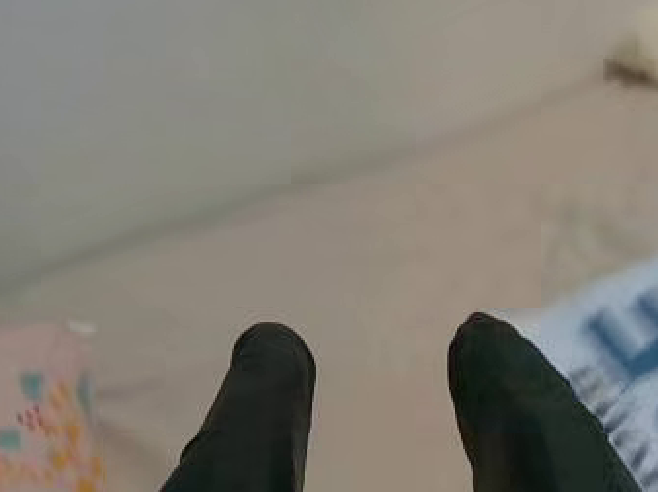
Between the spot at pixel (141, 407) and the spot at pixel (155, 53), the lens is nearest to the spot at pixel (141, 407).
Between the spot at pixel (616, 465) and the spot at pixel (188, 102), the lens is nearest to the spot at pixel (616, 465).
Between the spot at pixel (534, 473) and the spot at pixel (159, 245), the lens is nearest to the spot at pixel (534, 473).
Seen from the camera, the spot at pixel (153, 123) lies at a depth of 87.6 cm.
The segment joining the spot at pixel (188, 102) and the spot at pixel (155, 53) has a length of 6.4 cm.
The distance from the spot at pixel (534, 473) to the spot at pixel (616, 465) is 0.8 cm.
